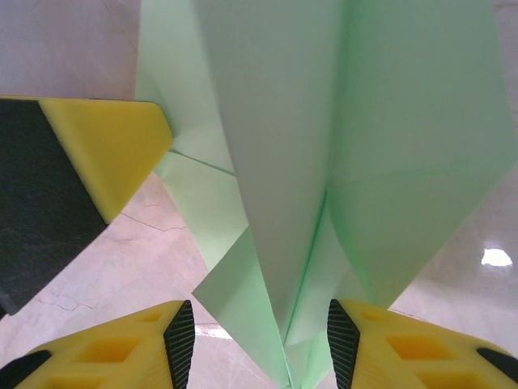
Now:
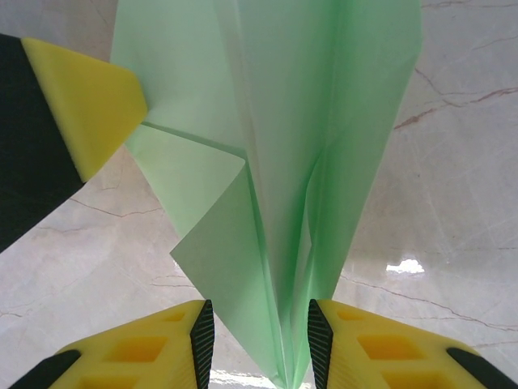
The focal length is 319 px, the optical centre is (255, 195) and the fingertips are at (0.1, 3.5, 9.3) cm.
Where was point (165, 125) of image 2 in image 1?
[189, 154]
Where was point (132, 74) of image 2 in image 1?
[154, 107]
